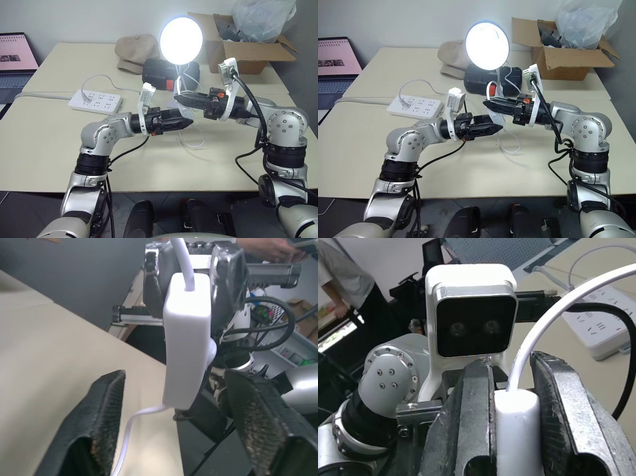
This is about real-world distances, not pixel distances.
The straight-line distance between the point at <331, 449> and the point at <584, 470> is 29.2 cm.
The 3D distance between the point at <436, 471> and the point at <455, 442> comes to 0.7 cm.
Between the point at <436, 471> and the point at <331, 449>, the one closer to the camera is the point at <436, 471>.
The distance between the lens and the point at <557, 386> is 7.1 cm.
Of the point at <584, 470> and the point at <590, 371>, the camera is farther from the point at <590, 371>.
